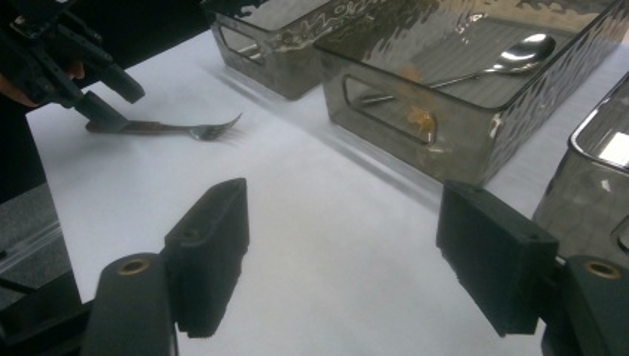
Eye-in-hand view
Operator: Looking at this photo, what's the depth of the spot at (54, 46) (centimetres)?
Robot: About 29.2cm.
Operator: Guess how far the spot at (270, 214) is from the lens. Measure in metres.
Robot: About 0.247m.
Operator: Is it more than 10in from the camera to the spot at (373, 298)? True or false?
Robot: False.
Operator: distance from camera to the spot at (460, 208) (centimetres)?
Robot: About 8.8cm.
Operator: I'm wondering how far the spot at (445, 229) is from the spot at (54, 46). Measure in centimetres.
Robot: About 36.6cm.
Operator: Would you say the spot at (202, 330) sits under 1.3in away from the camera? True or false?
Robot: False.
